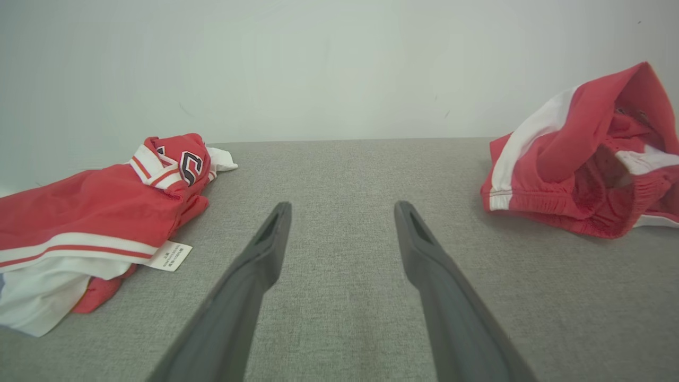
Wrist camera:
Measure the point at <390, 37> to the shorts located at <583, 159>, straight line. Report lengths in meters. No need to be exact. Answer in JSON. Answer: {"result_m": 0.44}
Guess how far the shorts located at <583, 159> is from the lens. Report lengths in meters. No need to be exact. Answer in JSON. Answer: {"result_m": 0.19}
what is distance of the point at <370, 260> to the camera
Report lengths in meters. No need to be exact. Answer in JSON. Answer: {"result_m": 0.21}
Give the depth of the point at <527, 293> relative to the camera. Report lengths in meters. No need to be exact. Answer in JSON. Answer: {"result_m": 0.19}
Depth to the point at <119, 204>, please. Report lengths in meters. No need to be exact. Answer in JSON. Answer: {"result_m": 0.20}
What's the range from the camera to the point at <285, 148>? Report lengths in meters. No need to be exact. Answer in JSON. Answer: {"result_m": 0.40}
